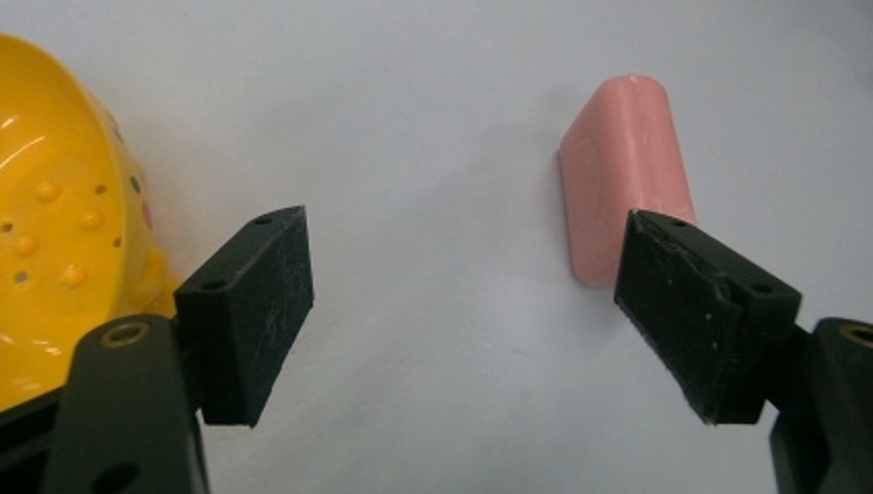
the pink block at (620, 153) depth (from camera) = 167mm.
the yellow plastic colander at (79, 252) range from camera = 159mm.
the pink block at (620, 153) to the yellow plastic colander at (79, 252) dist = 201mm.
